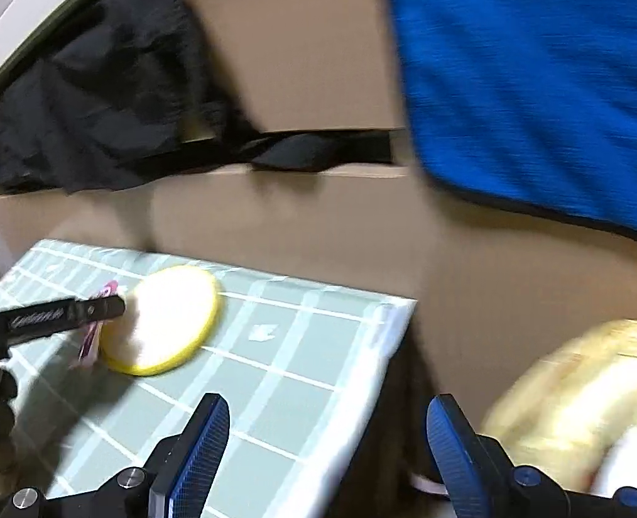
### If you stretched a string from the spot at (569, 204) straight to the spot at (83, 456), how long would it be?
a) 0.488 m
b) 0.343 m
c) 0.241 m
b) 0.343 m

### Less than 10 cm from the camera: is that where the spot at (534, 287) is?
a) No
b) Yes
a) No

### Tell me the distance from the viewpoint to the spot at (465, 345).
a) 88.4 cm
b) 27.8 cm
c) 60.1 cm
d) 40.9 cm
b) 27.8 cm

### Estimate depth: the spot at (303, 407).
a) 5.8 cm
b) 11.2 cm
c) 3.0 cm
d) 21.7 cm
d) 21.7 cm

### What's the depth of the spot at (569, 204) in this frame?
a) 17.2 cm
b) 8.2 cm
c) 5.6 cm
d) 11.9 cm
a) 17.2 cm

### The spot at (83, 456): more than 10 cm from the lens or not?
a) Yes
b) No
a) Yes

